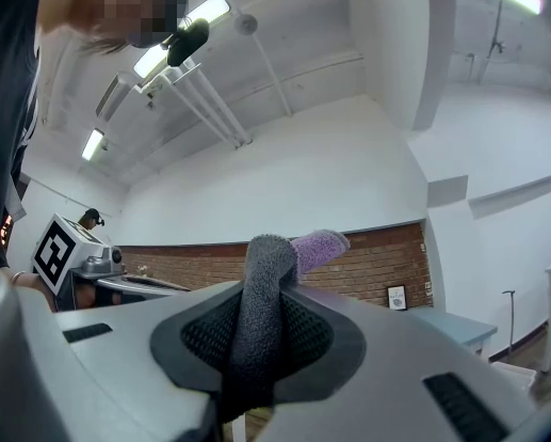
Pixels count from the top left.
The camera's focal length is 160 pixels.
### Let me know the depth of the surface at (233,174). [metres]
1.97

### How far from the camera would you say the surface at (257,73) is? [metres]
1.44

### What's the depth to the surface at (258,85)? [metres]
1.58

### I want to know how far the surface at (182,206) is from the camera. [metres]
2.19

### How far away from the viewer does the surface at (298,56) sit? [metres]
1.26

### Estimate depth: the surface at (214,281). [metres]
1.75

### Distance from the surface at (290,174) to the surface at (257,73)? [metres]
1.31

